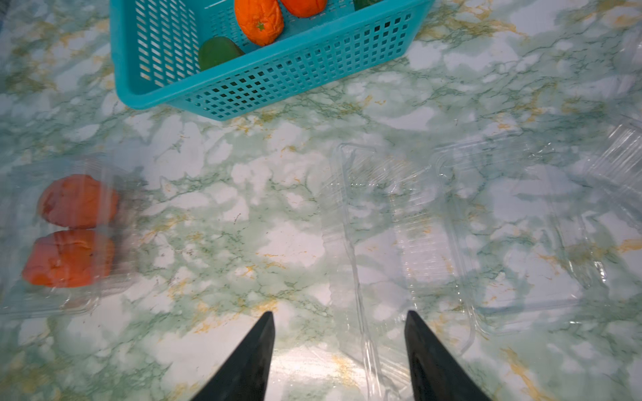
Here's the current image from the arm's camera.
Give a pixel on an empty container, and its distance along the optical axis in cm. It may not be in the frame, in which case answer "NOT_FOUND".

(x=400, y=215), 26 cm

